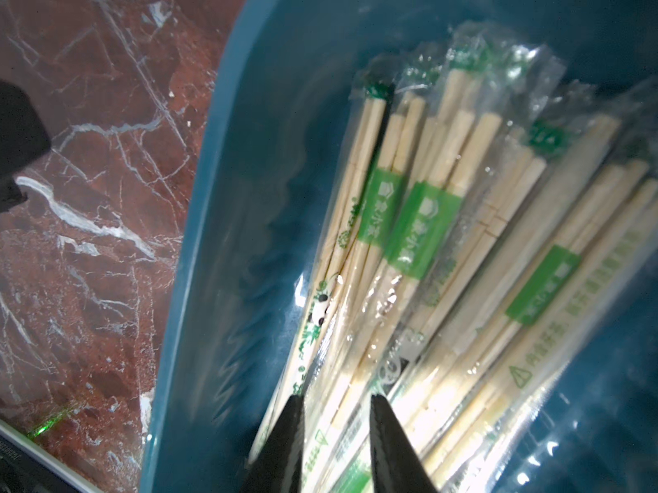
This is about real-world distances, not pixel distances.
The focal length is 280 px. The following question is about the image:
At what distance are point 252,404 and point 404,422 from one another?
3.31 inches

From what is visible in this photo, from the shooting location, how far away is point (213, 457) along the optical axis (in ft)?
0.46

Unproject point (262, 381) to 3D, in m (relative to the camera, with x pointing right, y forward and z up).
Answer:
(-0.036, 0.151, -0.068)

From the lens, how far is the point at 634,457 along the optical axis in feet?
0.31

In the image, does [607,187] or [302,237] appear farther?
[302,237]

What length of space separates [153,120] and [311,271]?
11.1 cm

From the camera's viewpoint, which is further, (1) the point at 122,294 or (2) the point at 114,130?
(1) the point at 122,294

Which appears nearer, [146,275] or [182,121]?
[182,121]

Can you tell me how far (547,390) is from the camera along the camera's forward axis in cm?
10.2

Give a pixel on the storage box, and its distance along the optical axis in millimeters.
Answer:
[226, 257], 84 millimeters

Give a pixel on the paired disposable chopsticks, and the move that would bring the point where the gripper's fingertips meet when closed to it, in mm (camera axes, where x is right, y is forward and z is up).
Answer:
(439, 222), offset (34, -4, 58)

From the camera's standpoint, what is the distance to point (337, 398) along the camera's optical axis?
114 millimetres

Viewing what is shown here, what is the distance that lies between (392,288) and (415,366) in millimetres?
32

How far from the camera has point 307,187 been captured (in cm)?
11.3

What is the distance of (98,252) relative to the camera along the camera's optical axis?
180mm

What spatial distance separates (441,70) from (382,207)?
0.04 metres

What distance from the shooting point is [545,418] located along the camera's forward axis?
115 millimetres

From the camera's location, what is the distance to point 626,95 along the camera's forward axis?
76 mm

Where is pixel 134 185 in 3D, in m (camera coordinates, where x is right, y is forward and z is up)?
(-0.110, 0.159, 0.032)
